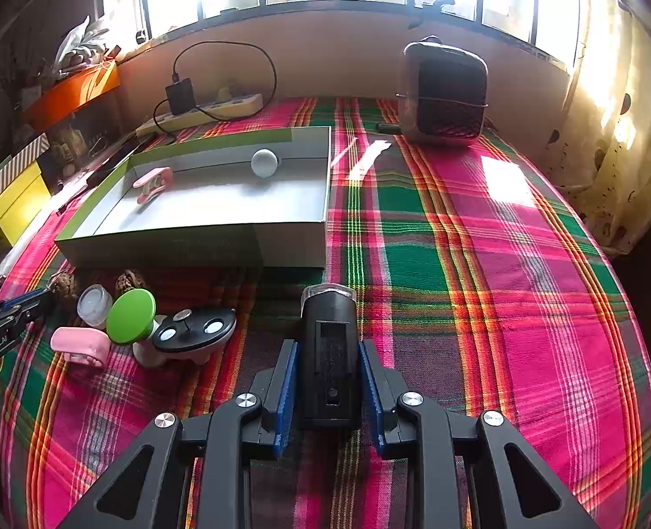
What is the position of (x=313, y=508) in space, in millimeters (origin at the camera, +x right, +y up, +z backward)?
(-5, -99, -76)

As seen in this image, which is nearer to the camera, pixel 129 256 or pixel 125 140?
pixel 129 256

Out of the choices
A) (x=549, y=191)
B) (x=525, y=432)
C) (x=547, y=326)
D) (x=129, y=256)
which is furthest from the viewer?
(x=549, y=191)

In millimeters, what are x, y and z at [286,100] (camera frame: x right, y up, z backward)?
(-75, 323, -458)

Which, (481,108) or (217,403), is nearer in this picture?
(217,403)

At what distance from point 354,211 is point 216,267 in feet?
0.352

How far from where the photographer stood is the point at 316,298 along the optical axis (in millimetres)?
121

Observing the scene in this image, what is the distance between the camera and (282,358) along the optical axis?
0.100 meters

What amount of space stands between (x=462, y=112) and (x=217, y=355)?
34.2 centimetres

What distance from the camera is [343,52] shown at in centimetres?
40.0

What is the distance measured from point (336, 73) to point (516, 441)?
576 mm

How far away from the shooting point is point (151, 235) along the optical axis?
0.143m

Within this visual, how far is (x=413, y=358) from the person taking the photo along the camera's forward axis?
123mm

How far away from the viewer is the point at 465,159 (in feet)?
0.908

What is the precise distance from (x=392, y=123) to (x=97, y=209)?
0.373 metres

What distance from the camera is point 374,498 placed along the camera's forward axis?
78mm

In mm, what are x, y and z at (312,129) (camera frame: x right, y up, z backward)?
(-12, 128, -234)

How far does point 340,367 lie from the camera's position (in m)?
0.100

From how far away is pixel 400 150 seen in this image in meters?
0.282

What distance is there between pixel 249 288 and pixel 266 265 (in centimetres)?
1.8

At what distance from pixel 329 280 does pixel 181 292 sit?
9.3cm

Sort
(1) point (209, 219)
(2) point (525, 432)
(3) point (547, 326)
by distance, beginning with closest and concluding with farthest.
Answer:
(2) point (525, 432) < (3) point (547, 326) < (1) point (209, 219)

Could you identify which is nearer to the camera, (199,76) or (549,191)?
(549,191)
